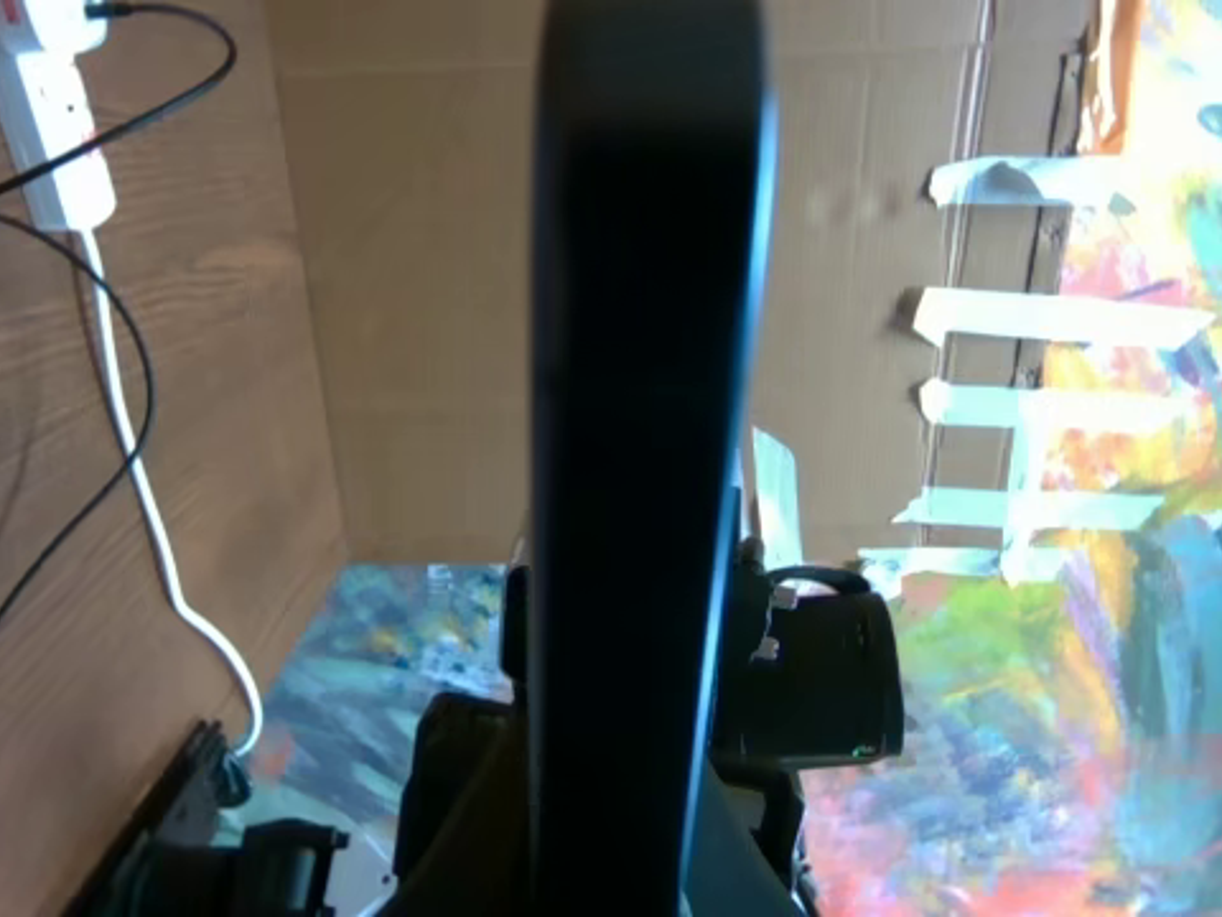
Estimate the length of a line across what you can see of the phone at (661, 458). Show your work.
Physical size ≈ 1.2 cm
Edge pixels: (533, 454), (737, 461)
Size in pixels = √((737 - 533)² + (461 - 454)²) = 204 px
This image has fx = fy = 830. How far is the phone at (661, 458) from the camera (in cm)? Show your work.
Depth = focal length · physical size / size in pixels = 830 · 1.2 / 204 = 4.9 cm
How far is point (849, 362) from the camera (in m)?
0.979
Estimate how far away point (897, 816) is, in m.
1.230
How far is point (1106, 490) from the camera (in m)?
1.024
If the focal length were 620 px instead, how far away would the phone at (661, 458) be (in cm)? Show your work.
Depth = focal length · physical size / size in pixels = 620 · 1.2 / 204 = 3.6 cm
